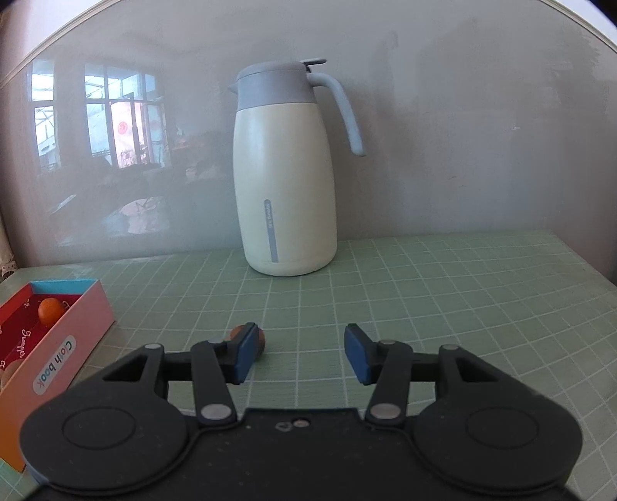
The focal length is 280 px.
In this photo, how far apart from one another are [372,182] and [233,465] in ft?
1.450

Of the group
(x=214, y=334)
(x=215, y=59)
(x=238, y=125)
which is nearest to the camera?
(x=214, y=334)

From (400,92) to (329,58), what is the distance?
0.397 ft

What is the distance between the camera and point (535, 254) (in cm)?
34.9

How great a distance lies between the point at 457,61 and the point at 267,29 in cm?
30.9

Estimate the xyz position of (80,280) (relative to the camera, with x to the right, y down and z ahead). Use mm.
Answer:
(-267, 21, 271)

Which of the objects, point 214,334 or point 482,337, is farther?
point 214,334

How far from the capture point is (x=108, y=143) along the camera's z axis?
410 mm

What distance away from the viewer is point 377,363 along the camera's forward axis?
0.292ft

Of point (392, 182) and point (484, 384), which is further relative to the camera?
point (392, 182)

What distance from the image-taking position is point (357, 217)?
459 mm

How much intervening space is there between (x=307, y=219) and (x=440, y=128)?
0.279 metres

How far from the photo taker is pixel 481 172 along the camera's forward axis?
16.22 inches

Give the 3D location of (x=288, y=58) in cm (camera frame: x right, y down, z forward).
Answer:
(-2.2, -31.0, 35.4)

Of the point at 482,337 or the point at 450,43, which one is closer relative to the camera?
the point at 482,337

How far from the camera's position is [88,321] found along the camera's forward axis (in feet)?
0.791

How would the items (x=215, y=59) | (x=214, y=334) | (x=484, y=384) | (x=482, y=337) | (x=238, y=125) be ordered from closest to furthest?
(x=484, y=384) < (x=482, y=337) < (x=214, y=334) < (x=238, y=125) < (x=215, y=59)

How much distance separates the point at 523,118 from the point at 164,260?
27.19 inches

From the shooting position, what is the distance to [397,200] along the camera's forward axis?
0.444m

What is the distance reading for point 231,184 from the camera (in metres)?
0.444

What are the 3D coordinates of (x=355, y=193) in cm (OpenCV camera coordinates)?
(8.4, -11.0, 44.3)

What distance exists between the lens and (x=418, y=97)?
37.0 centimetres

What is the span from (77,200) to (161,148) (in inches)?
9.57
